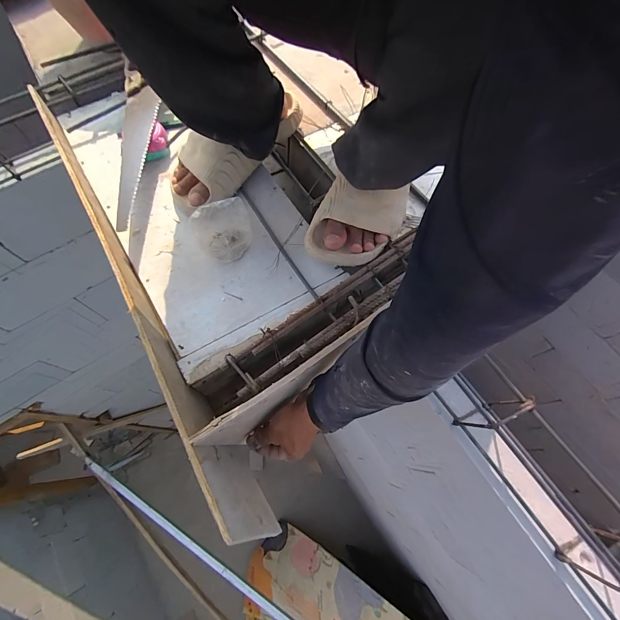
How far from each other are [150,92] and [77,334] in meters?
0.983

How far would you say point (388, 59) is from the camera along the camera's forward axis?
29.8 cm

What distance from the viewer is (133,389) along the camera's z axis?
73.50 inches

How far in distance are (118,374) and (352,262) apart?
1670 mm

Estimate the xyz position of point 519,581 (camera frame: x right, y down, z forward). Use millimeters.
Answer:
(392, 513, 571)

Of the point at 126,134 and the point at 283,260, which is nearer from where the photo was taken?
the point at 283,260

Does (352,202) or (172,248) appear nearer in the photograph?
(352,202)

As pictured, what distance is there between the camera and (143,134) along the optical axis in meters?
0.564

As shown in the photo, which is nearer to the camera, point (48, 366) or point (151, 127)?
point (151, 127)

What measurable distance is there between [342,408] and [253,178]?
1.456 feet

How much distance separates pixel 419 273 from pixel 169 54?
1.260 feet

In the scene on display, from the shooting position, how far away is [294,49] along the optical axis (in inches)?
27.84

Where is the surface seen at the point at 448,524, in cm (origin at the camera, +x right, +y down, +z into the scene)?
(35.2, 55.1, 77.7)

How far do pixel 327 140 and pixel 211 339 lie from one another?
1.405 feet

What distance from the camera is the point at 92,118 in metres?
0.649

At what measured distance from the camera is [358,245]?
484mm

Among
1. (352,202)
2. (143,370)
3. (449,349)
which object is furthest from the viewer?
(143,370)

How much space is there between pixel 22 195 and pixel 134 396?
4.850 ft

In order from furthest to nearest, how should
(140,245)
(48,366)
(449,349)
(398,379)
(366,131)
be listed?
(48,366) → (140,245) → (366,131) → (398,379) → (449,349)

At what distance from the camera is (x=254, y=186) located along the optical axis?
1.908 ft

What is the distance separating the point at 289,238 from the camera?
0.520m

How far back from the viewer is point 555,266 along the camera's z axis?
0.562 ft

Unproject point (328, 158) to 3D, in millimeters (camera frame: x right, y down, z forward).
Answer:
(32, -271, 594)
